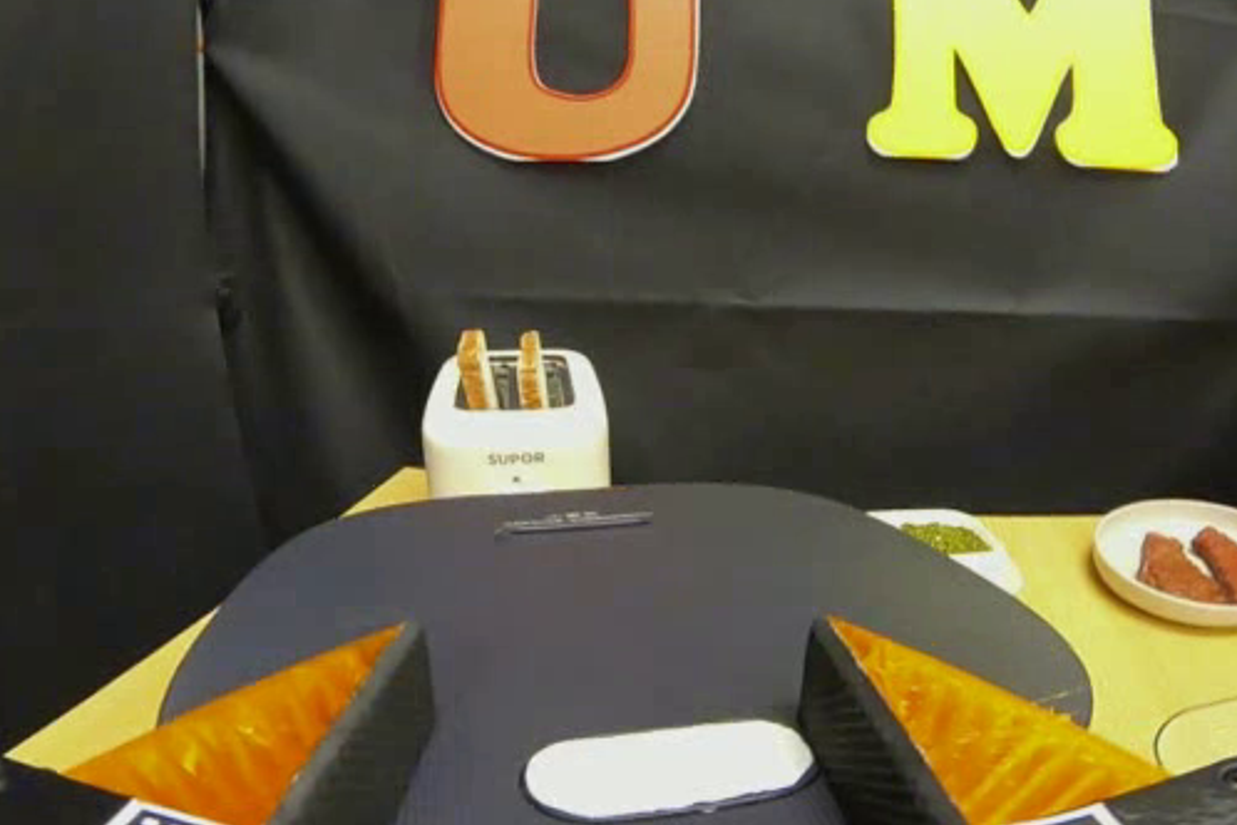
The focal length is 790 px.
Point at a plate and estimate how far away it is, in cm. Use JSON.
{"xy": [1203, 562], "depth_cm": 49.9}
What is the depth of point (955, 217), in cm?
74.3
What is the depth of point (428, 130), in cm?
78.9
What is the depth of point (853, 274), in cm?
76.8
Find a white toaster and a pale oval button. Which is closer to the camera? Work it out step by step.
White toaster: at (515, 418), depth ≈ 51.5 cm
Pale oval button: at (666, 766), depth ≈ 13.4 cm
Compare the depths: 13.4 < 51.5
Closer: pale oval button
